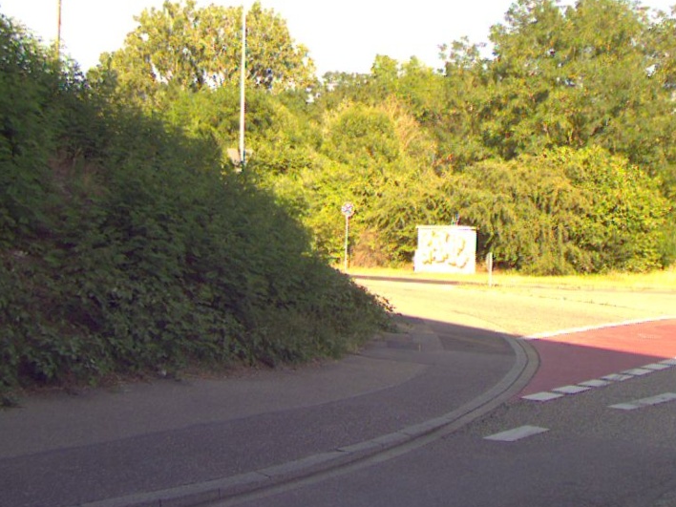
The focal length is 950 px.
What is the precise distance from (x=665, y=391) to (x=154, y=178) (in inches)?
244

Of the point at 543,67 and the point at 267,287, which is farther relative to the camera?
the point at 543,67

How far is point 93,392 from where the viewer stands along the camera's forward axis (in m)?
7.90

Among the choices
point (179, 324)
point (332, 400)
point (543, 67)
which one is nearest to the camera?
point (332, 400)

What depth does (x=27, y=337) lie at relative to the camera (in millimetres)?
8309

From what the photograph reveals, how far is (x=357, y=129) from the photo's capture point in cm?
5133

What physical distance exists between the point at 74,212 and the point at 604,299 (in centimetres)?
1829

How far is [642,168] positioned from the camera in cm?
4481

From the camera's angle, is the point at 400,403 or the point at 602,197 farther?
the point at 602,197

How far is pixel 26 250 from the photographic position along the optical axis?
10.2m

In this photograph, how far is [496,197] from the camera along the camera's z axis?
42.3m

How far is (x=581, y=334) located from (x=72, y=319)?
9.99 meters

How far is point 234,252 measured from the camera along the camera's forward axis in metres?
12.1

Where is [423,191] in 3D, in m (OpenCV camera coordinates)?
(3.87, -2.79, 44.72)

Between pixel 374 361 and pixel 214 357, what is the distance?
8.26 ft

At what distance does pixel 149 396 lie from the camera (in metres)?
7.98

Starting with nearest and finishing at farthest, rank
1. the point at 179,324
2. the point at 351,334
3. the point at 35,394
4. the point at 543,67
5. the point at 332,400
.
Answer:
the point at 35,394 → the point at 332,400 → the point at 179,324 → the point at 351,334 → the point at 543,67

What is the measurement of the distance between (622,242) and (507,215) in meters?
4.91

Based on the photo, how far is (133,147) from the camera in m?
11.0

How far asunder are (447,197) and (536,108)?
573 inches

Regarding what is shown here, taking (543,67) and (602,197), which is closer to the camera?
(602,197)

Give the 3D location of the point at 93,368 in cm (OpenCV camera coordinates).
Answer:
(-221, 99, 834)

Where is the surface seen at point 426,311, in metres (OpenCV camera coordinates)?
(1.70, 1.10, 19.00)
